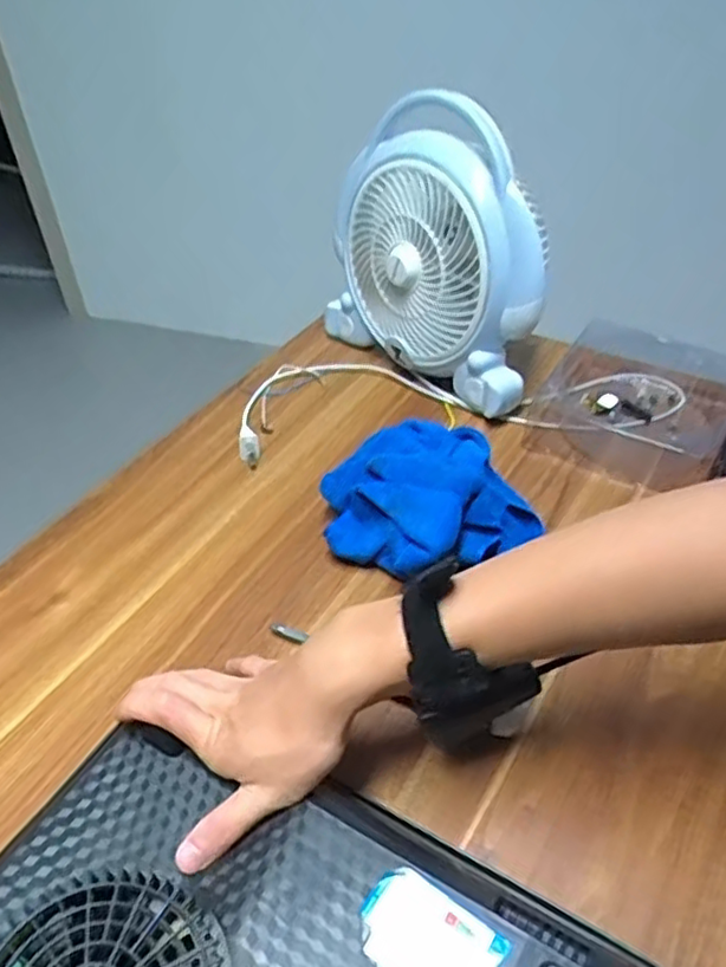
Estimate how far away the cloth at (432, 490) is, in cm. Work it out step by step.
Edges: (325, 528), (545, 528)
Actual span: about 17.4 cm
Span in pixels = 545 - 325 = 220 px
Focal length: about 740 px
Distance from the camera = focal length * actual span / span in pixels = 740 * 17.4 / 220 = 58.5 cm
